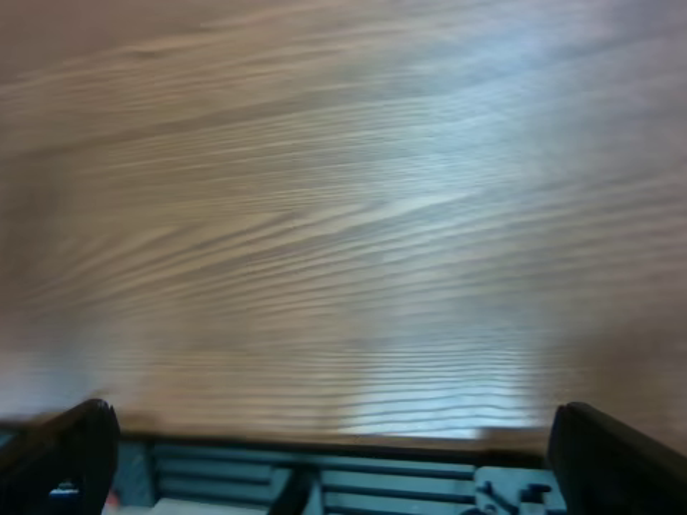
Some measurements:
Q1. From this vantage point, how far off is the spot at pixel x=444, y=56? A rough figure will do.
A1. Roughly 0.34 m.

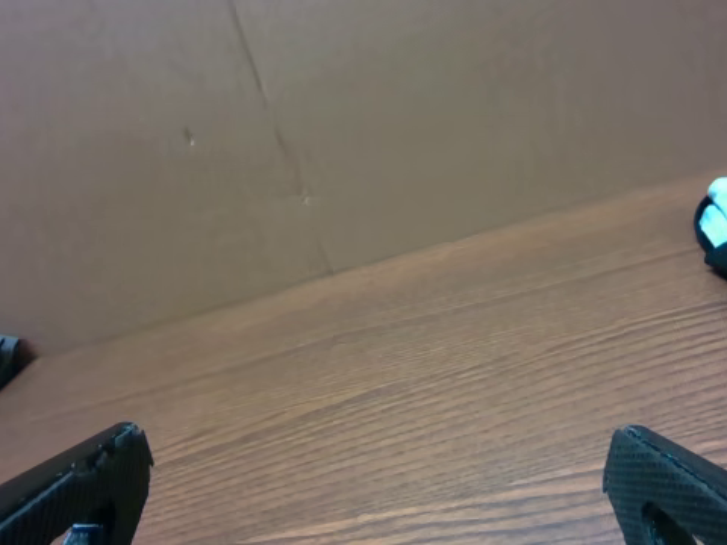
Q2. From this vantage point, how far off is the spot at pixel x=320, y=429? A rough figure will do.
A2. Roughly 0.39 m.

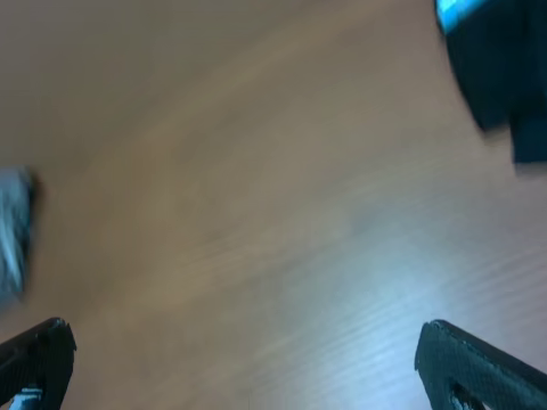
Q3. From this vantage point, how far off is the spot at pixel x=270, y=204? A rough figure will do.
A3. Roughly 0.52 m.

